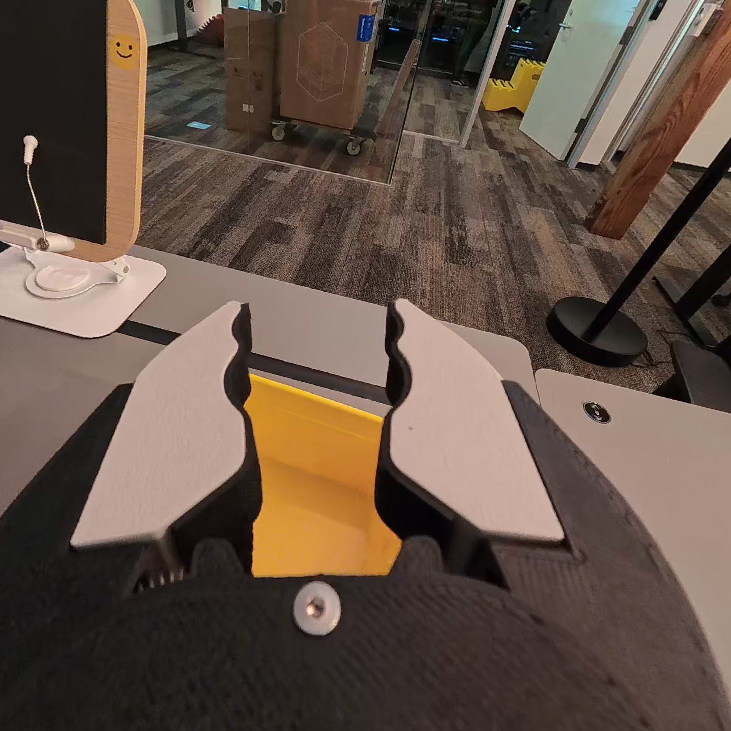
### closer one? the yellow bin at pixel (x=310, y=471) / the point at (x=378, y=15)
the yellow bin at pixel (x=310, y=471)

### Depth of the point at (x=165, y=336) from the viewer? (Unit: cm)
47.4cm

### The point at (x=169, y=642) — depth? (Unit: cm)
4.8cm

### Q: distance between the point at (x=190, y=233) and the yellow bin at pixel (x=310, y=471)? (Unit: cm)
184.3cm

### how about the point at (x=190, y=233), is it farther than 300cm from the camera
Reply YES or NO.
NO

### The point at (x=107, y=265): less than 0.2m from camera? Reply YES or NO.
NO

